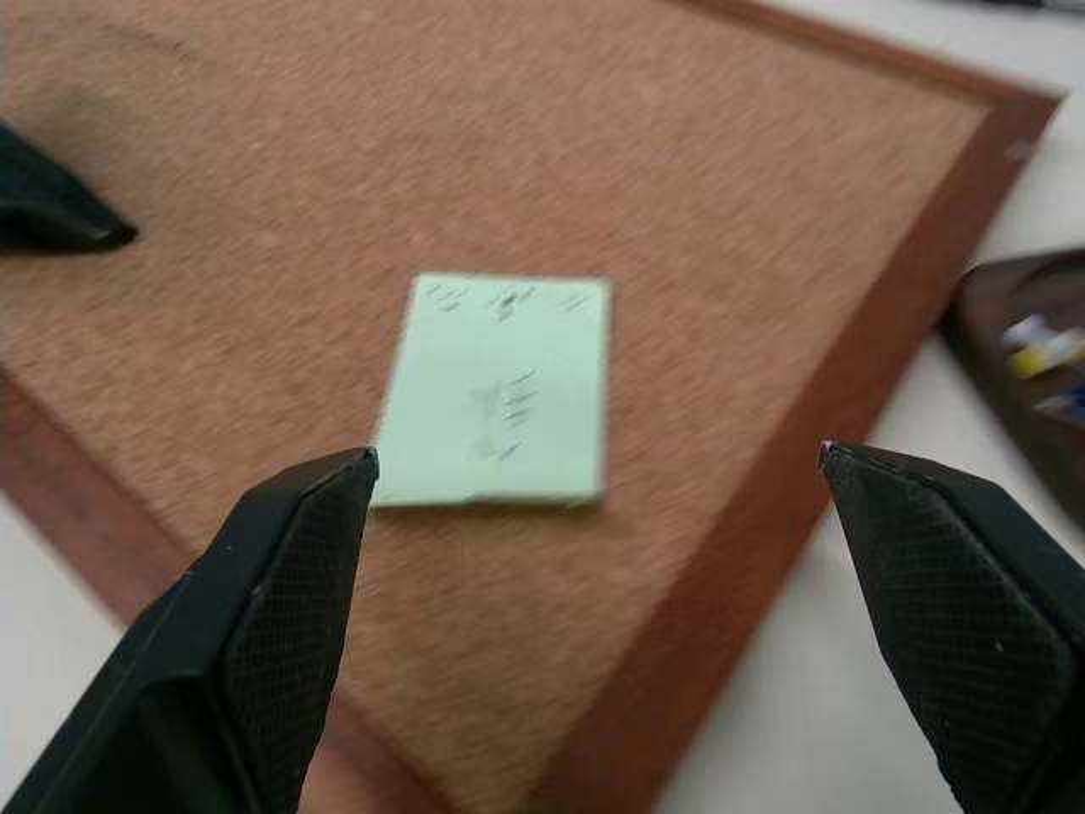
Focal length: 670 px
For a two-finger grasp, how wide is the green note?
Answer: Approximately 50 millimetres.
